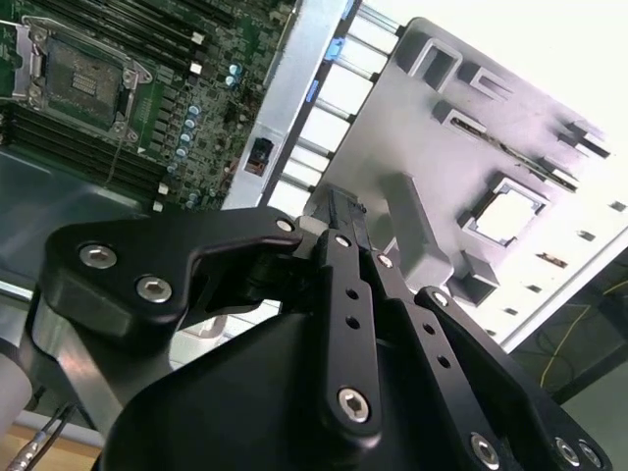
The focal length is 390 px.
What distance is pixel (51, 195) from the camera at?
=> approx. 337 millimeters
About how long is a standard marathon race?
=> About 42.2 kilometres
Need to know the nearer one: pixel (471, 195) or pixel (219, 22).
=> pixel (219, 22)
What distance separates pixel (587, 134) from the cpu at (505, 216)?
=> approx. 94 millimeters
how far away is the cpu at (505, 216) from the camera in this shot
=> approx. 372 millimeters
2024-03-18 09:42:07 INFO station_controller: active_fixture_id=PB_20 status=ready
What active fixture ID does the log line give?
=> PB_20
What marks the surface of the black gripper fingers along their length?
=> Round screws and small holes
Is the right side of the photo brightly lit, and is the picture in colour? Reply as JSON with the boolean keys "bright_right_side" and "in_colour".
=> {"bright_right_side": true, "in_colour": true}
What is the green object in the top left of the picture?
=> It is a computer circuit board.
